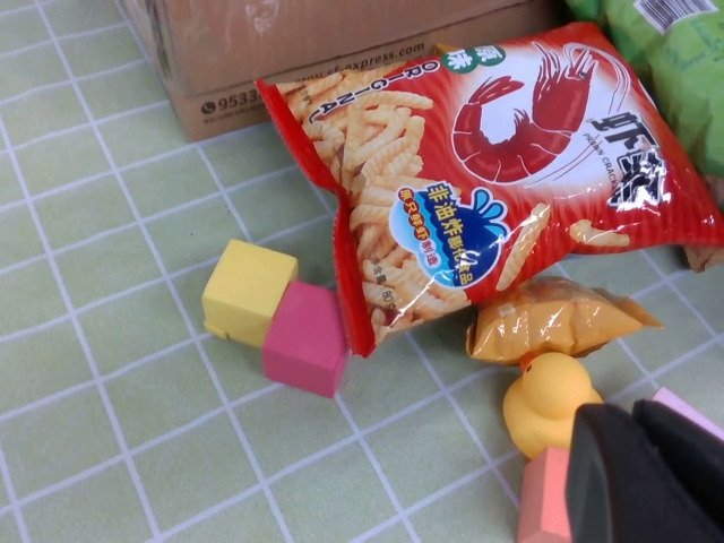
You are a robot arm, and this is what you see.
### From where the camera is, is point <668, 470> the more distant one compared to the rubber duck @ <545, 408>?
no

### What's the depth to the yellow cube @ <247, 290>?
It's about 32 centimetres away.

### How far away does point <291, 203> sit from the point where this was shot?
I'd say 40 centimetres.

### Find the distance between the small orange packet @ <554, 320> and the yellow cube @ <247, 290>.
About 15 centimetres, straight-line.

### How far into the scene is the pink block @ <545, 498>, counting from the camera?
The depth is 29 centimetres.

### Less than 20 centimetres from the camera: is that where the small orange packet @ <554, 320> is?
no

